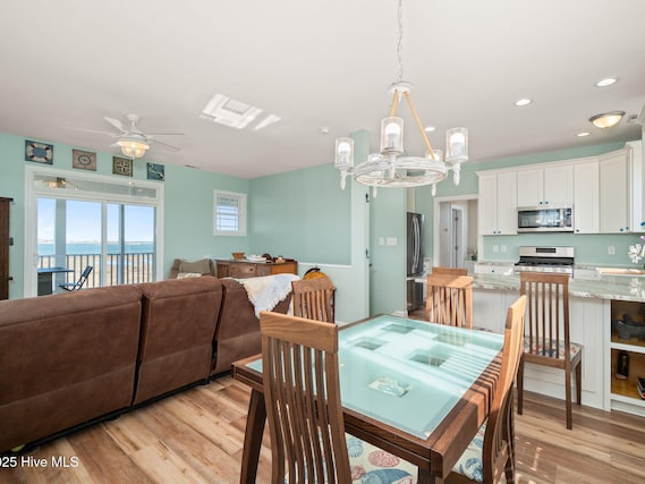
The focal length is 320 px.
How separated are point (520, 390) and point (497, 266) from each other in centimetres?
308

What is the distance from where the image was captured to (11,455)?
1.94 metres

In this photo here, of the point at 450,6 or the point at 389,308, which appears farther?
the point at 389,308

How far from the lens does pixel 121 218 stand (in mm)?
5506

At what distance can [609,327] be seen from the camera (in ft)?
7.31

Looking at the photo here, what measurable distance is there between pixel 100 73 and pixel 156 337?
224cm

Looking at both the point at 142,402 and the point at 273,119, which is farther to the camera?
the point at 273,119

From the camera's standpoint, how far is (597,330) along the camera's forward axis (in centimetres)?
228

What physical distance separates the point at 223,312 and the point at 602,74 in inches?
146

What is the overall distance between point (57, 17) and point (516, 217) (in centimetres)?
554

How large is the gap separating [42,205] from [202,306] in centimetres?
398

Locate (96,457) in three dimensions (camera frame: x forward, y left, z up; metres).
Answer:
(1.93, 1.32, -1.27)

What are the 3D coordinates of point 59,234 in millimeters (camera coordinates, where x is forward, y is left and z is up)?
(4956, 3934, 116)

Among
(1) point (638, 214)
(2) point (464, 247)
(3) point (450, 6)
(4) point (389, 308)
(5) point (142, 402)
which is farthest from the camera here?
(2) point (464, 247)

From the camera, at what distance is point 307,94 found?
301 centimetres

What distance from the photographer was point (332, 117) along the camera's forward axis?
139 inches

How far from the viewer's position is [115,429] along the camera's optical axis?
221 cm

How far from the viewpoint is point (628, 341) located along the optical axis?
7.23ft

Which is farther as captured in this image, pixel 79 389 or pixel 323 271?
pixel 323 271

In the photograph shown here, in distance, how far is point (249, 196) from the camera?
7.17m

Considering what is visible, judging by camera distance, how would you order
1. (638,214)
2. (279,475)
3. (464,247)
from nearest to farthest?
(279,475), (638,214), (464,247)

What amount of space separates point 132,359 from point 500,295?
9.61ft

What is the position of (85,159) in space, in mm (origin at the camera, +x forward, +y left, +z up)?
(5058, 3630, 1270)
